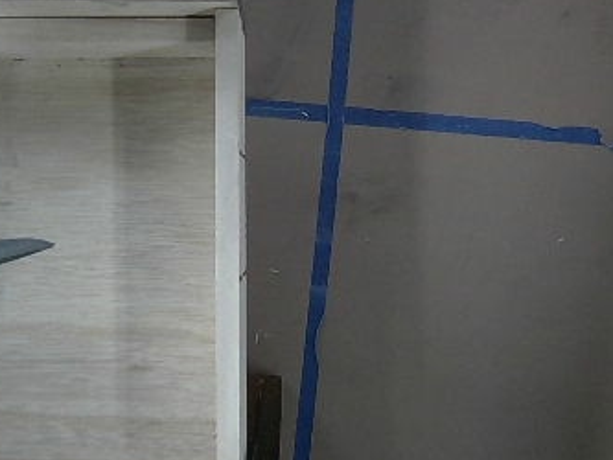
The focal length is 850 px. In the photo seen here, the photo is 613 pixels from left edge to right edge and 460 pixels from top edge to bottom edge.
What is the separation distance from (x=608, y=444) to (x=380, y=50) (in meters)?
0.273

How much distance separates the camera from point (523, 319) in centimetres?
50.3

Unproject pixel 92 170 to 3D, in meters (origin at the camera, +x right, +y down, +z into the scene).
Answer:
(-0.093, -0.026, 0.371)

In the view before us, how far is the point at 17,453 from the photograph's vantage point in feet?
1.243

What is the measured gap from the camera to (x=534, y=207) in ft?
1.618

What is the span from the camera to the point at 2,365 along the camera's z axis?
0.376 metres

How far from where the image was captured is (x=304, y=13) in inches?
18.81

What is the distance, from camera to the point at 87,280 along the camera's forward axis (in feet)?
1.224

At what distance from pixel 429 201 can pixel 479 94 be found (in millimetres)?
67

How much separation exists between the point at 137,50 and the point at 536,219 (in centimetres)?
25.5

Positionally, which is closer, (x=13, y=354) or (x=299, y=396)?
(x=13, y=354)

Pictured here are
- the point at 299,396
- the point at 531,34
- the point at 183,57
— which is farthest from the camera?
the point at 299,396

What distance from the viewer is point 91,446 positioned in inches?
14.85

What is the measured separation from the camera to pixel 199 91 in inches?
14.42

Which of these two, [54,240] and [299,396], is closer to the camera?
[54,240]

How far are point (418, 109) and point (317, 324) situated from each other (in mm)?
139

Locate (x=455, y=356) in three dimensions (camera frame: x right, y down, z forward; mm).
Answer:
(89, 75, 506)

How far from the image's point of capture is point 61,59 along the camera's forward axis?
370 millimetres

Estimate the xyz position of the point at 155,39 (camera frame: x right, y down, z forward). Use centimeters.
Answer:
(-6.2, -7.8, 34.8)

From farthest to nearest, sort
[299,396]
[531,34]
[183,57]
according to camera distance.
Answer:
[299,396] > [531,34] > [183,57]

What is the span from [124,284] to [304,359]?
16.5 cm

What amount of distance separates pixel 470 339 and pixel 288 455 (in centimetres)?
13.1

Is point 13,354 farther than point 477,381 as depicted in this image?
No
